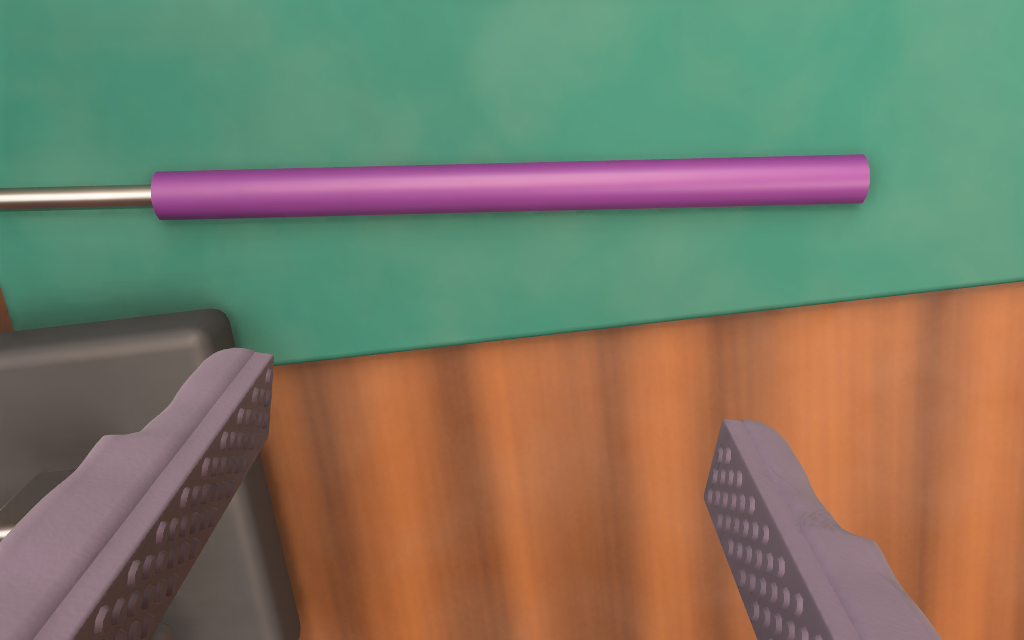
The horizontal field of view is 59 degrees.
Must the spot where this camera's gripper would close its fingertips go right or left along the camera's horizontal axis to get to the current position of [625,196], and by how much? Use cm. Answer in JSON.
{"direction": "right", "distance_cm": 3.8}

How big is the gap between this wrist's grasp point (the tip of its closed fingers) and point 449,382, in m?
0.148

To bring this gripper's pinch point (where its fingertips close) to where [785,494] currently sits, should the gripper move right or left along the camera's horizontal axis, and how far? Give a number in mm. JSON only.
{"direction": "right", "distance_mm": 45}

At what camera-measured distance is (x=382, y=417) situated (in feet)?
1.044

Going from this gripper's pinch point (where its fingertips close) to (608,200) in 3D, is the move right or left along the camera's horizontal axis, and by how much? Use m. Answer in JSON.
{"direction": "right", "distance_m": 0.033}

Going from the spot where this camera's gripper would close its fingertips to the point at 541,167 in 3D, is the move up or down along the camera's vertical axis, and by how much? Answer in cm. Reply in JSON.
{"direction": "up", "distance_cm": 6.7}

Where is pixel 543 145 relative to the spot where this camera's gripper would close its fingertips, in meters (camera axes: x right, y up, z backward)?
(0.013, 0.074, -0.115)

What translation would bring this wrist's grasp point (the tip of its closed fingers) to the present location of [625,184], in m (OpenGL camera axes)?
(0.038, 0.061, -0.112)

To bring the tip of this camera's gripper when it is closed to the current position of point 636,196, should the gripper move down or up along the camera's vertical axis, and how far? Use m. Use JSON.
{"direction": "up", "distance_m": 0.058}

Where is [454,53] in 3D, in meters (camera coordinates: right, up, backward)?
(-0.017, 0.080, -0.273)

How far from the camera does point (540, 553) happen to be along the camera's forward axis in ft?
1.100

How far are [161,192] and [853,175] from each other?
0.695ft

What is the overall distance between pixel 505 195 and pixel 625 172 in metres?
0.037

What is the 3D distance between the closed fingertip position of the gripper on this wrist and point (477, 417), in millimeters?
152

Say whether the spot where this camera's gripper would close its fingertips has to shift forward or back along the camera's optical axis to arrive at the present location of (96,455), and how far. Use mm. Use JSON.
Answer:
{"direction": "back", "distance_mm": 47}

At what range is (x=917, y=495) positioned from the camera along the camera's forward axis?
1.073 ft

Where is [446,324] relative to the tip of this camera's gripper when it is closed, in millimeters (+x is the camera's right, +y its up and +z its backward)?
(-18, 18, -134)

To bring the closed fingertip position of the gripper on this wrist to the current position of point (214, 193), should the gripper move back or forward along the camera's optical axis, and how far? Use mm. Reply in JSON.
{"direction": "forward", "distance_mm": 113}

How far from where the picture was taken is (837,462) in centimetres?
32.3
